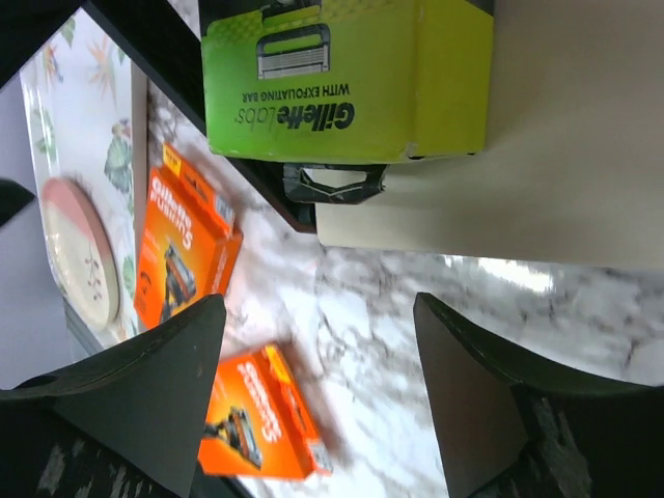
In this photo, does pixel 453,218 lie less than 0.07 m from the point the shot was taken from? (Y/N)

N

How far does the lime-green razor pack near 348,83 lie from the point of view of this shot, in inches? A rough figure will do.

4 in

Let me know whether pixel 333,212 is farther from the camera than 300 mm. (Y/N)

N

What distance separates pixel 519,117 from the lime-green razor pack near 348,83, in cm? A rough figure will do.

6 cm

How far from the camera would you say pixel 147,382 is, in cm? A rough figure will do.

9 cm

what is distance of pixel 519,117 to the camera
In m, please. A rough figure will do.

0.13 m

